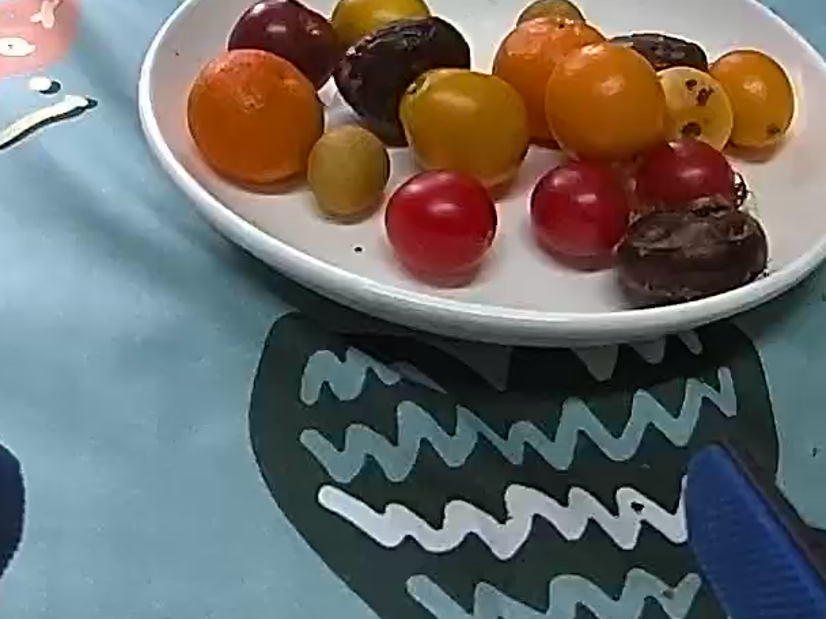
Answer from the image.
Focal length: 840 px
Give me the range from the camera to the small red tomato at (444, 219). [mm] Just the number.
Answer:
226
Edge to edge, how wide is the small red tomato at (444, 219), in mm? Just the number.
Answer:
30
